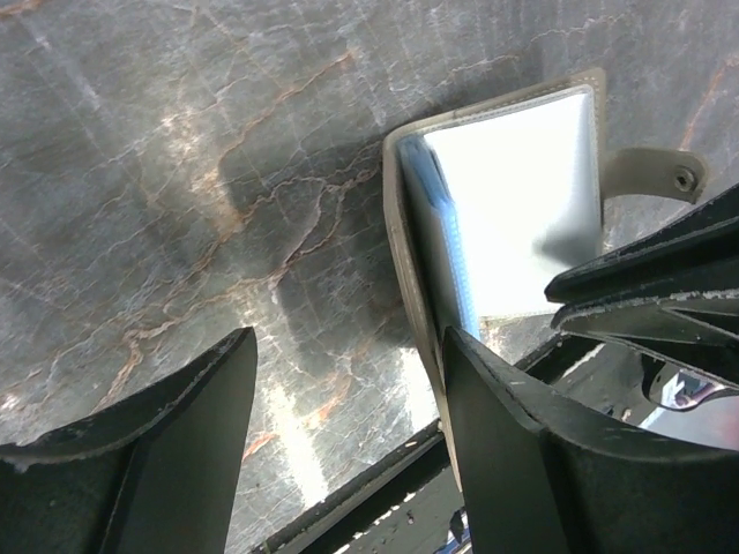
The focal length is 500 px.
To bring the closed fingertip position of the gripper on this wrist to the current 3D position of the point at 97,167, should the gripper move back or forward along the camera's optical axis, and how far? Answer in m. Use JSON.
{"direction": "back", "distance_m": 0.020}

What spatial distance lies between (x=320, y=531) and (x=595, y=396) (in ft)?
0.703

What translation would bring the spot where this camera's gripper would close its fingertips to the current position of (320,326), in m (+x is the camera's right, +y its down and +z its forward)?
(-0.012, 0.000, 0.040)

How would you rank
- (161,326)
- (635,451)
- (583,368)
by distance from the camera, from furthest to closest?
(583,368) → (161,326) → (635,451)

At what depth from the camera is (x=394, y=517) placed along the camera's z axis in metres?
0.253

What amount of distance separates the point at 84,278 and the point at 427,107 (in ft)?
0.428

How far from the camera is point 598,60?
0.241 meters

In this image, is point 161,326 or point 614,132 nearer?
point 161,326

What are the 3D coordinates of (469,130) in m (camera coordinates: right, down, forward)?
(0.036, -0.052, 0.180)

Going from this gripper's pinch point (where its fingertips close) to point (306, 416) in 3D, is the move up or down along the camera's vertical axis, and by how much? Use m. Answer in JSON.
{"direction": "down", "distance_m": 0.036}

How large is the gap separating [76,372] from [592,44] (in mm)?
251

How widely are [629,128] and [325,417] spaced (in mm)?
223

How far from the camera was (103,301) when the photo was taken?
14.0 cm

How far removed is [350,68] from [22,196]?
103 millimetres

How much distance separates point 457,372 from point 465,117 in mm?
105

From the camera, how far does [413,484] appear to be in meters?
0.259

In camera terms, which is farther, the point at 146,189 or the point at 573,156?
the point at 573,156

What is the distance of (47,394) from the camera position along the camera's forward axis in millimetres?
138

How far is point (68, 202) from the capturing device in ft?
0.419

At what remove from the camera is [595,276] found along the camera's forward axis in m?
0.186

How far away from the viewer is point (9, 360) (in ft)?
0.427

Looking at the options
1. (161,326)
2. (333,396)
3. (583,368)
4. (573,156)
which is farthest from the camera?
(583,368)

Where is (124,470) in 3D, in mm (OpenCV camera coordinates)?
(-31, 24, 62)

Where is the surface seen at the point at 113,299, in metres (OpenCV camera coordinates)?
(-0.074, 0.006, 0.142)

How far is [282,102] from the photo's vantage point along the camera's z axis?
0.506 ft

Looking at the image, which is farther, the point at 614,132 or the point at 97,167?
the point at 614,132

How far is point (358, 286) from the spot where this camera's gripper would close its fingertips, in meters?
0.048
